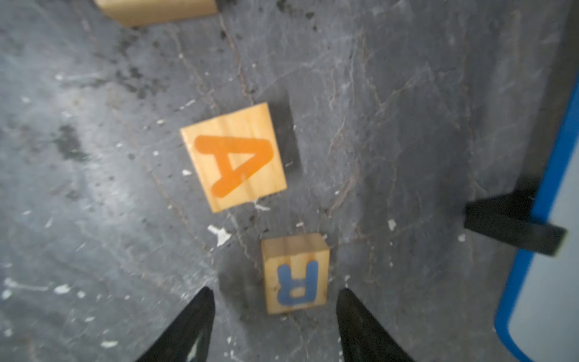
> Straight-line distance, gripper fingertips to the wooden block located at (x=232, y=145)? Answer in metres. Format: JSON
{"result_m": 0.069}
